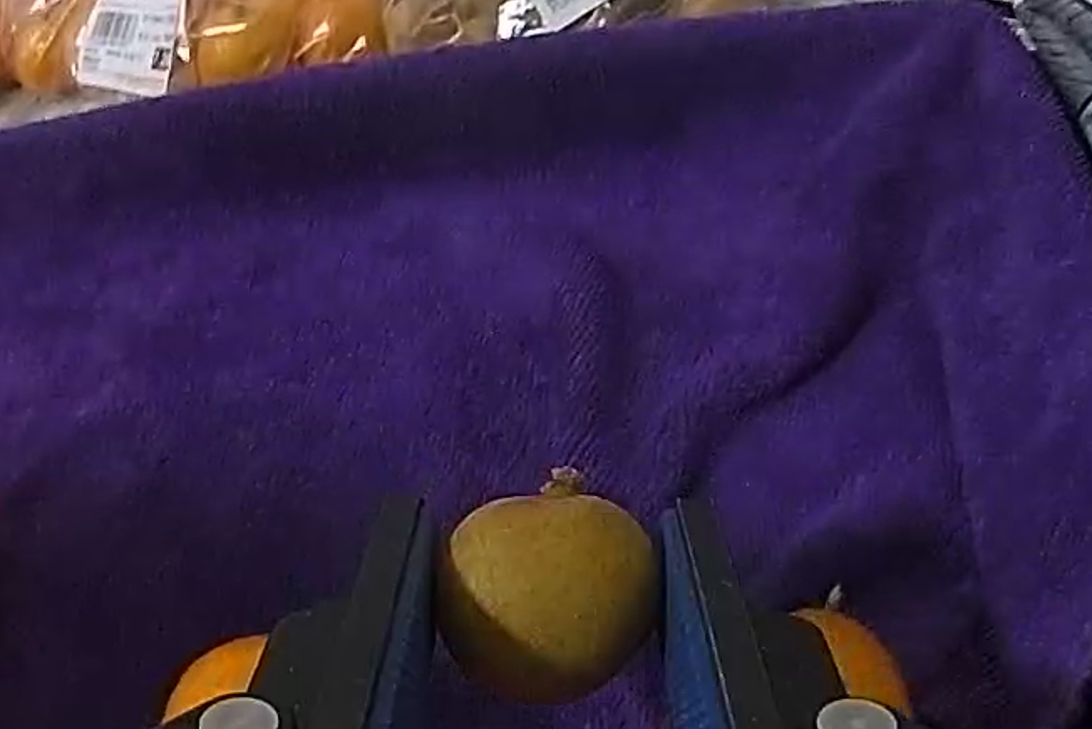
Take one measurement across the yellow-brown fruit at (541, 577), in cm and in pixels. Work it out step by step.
Actual size ≈ 2.4 cm
Endpoints: (502, 498), (597, 689)
Size in the image = √((597 − 502)² + (689 − 498)²) = 213 px
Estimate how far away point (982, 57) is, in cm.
18.8
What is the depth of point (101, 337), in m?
0.232
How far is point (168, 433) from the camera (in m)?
0.203
